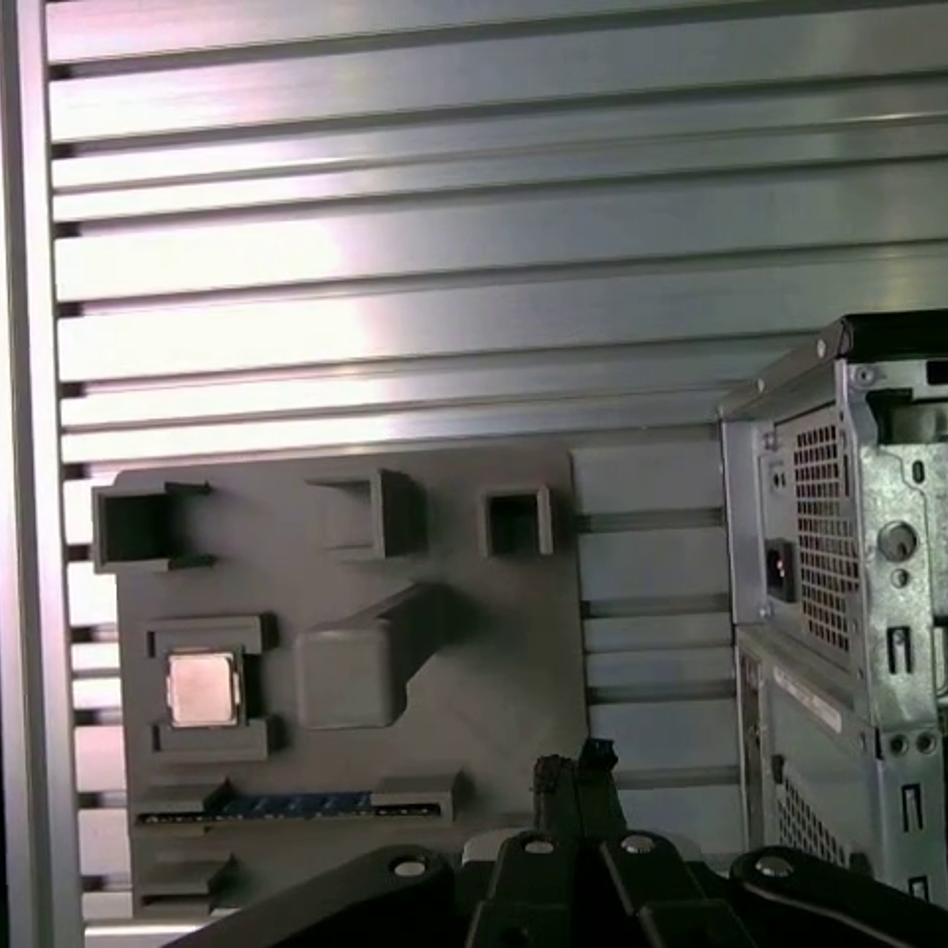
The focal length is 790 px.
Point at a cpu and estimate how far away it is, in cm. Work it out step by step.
Location: (204, 690)
Endpoints: (203, 652), (203, 727)
Apparent size = 727 − 652 = 75 px
Actual size ≈ 3.4 cm
Distance from the camera = focal length × actual size / apparent size = 790 × 3.4 / 75 = 35.8 cm
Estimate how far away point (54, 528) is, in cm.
38.2
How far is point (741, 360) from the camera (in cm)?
36.5
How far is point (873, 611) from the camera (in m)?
0.191
